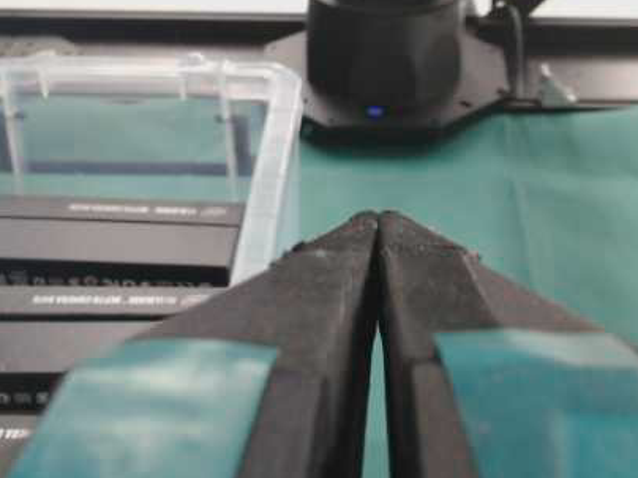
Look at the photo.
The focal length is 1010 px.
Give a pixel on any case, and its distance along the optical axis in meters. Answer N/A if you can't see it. [275, 130], 0.463 metres
